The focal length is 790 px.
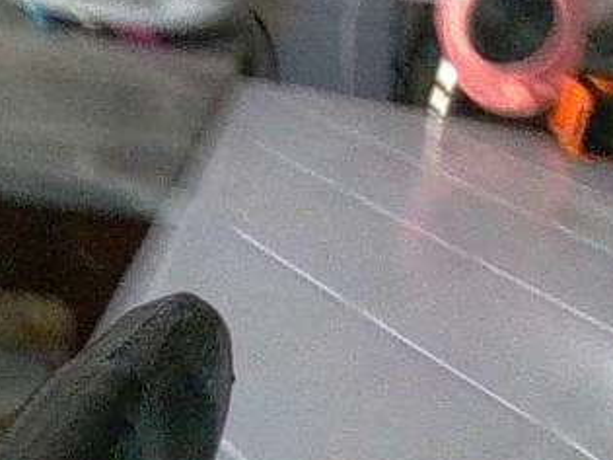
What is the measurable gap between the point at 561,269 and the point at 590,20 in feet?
1.317

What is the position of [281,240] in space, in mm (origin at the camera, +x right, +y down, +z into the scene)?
(-12, 6, 411)

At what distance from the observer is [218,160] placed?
51.9 cm

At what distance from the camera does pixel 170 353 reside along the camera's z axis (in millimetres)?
84

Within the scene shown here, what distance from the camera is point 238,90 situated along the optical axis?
718 millimetres

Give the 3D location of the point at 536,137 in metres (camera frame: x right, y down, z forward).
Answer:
(0.218, -0.088, 0.731)

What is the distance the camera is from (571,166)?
654 millimetres

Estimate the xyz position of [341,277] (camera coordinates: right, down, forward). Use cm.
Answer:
(1.7, 2.3, 37.6)

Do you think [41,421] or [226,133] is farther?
[226,133]

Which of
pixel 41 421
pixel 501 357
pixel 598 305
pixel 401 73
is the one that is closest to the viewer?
pixel 41 421

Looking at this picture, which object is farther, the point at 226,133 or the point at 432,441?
the point at 226,133

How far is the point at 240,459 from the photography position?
0.238 meters

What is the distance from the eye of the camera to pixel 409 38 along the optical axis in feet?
3.259

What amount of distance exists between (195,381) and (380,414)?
192mm

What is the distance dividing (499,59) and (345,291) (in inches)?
16.71

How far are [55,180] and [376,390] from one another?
0.249 meters

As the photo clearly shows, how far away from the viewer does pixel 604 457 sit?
26.4 cm

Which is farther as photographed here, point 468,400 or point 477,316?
point 477,316

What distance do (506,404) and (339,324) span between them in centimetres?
8.0

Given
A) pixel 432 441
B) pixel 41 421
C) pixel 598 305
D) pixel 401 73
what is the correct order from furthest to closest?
pixel 401 73 → pixel 598 305 → pixel 432 441 → pixel 41 421

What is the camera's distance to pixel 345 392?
28.3cm

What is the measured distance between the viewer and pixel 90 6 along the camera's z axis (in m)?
0.782

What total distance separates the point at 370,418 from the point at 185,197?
0.713ft
